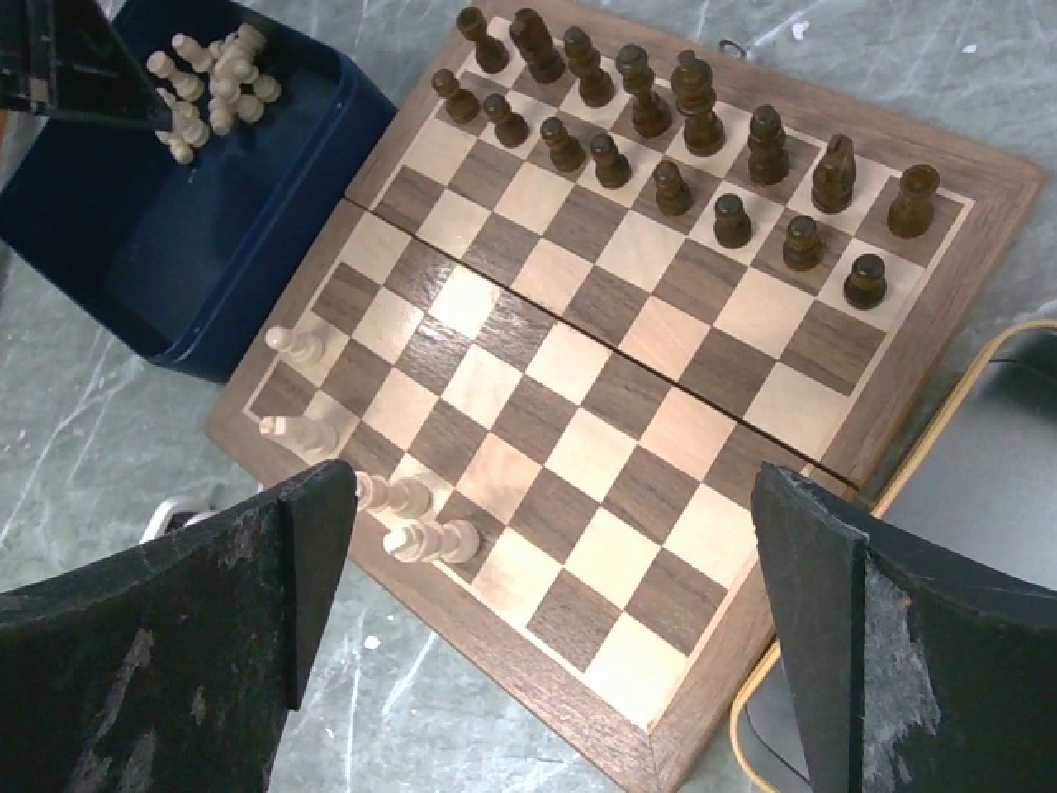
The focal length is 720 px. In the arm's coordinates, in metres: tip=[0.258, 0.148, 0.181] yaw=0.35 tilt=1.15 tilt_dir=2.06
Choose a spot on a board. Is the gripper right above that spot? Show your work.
Board: pixel (544, 322)
Going straight down, the gripper lands at: (678, 530)
Offset right in the picture ~ -0.057 m
Offset up in the picture ~ 0.093 m
Picture right, in the arm's axes = (cos(yaw), sin(yaw)) = (cos(0.35), sin(0.35)) = (0.939, 0.343)
Picture up, in the arm's axes = (-sin(yaw), cos(yaw)) = (-0.343, 0.939)
Move = offset right * picture right + offset up * picture up = -0.057 * (0.939, 0.343) + 0.093 * (-0.343, 0.939) = (-0.085, 0.068) m
Goal = tip + move = (0.258, 0.148) + (-0.085, 0.068) = (0.173, 0.216) m
Distance to move = sqrt((-0.085)**2 + 0.068**2) = 0.109 m
Lined up (within 0.02 m)? 0.109 >= 0.02, so no
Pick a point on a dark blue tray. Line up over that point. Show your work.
Dark blue tray: pixel (170, 243)
Going straight down, the gripper lands at: (678, 530)
Offset right in the picture ~ -0.313 m
Offset up in the picture ~ 0.181 m
Picture right, in the arm's axes = (cos(yaw), sin(yaw)) = (cos(0.35), sin(0.35)) = (0.939, 0.343)
Picture up, in the arm's axes = (-sin(yaw), cos(yaw)) = (-0.343, 0.939)
Move = offset right * picture right + offset up * picture up = -0.313 * (0.939, 0.343) + 0.181 * (-0.343, 0.939) = (-0.356, 0.063) m
Goal = tip + move = (0.258, 0.148) + (-0.356, 0.063) = (-0.098, 0.211) m
Distance to move = sqrt((-0.356)**2 + 0.063**2) = 0.362 m
Already lined up (within 0.02 m)? 0.362 >= 0.02, so no
